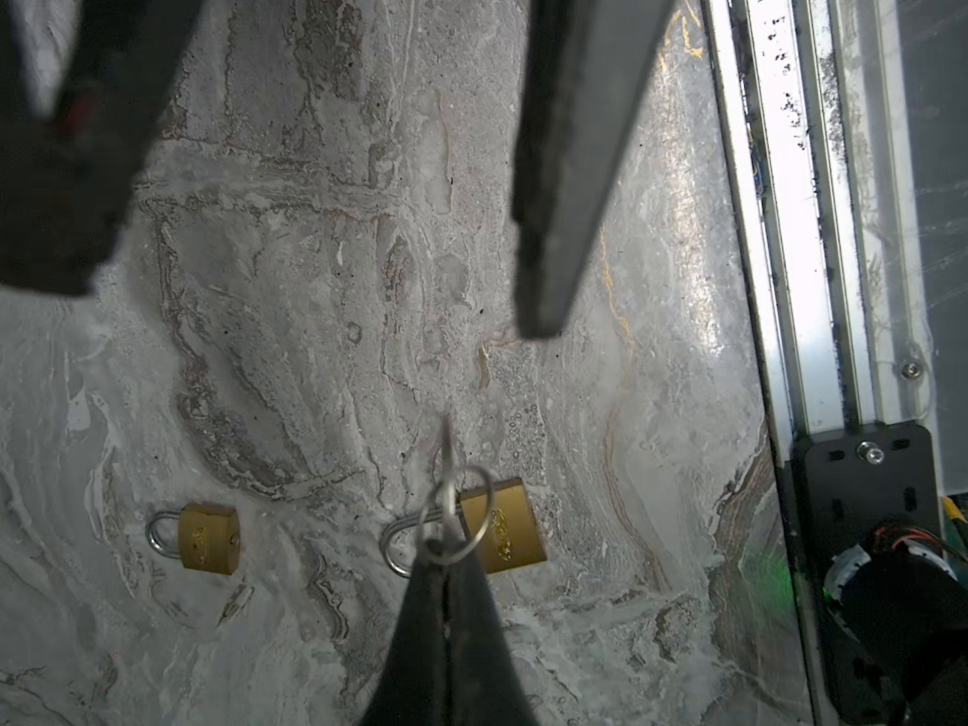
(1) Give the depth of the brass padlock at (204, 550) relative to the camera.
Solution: That's 34.4 centimetres.
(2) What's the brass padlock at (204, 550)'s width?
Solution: Probably around 4.8 centimetres.
